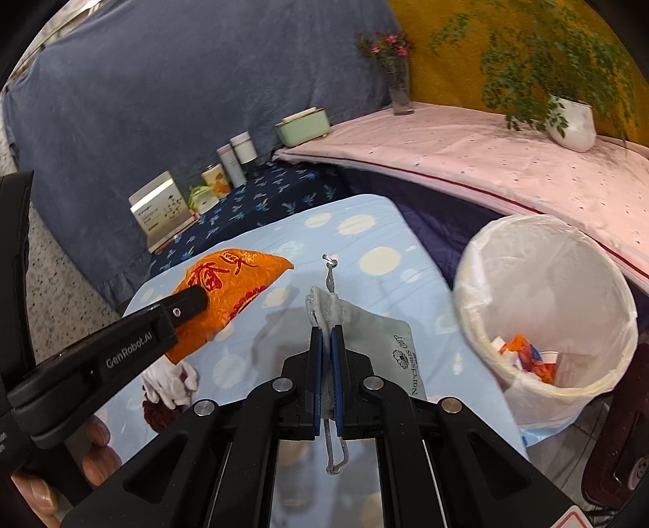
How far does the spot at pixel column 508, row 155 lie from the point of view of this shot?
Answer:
15 in, roughly.
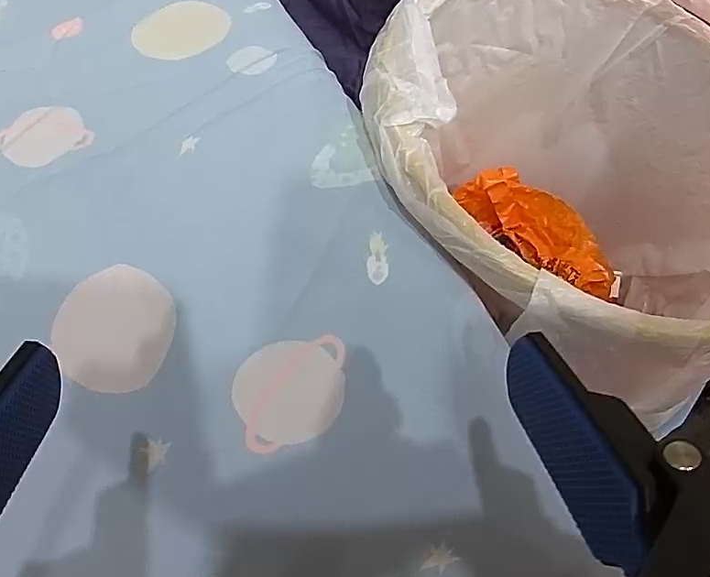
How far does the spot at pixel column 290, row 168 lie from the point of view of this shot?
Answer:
9 in, roughly.
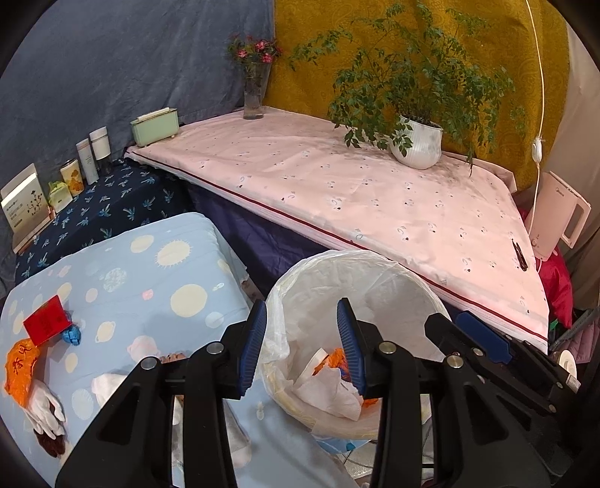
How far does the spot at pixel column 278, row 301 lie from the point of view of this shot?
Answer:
10 in, roughly.
